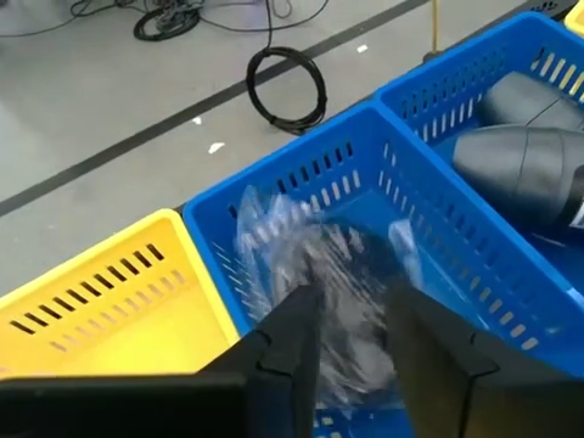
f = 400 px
Query: For lining up with the yellow tray @ x=122, y=314, which lateral direction is correct for the gripper?
Result: left
Query: Based on this camera view, which vertical direction (up or down) moves the gripper away from the yellow tray @ x=122, y=314?
Result: up
